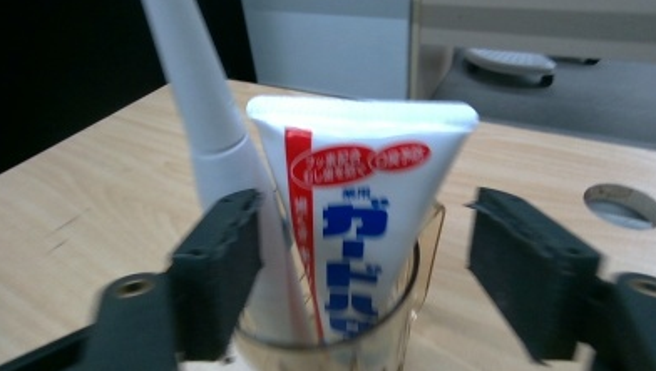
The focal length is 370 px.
**How much distance separates the camera from the toothbrush near <201, 97> (meters)? No need to be exact.**
Around 0.10 metres.

**Between pixel <538, 276> and pixel <238, 137>, what's closest to the camera?**
Pixel <538, 276> is the nearer one.

**Find the distance between pixel <459, 315> and the camera. Measure in meters. No need to be exact.**
0.21 metres.

**Would pixel <604, 316> be farther from the viewpoint than pixel <225, 146>?**
No.

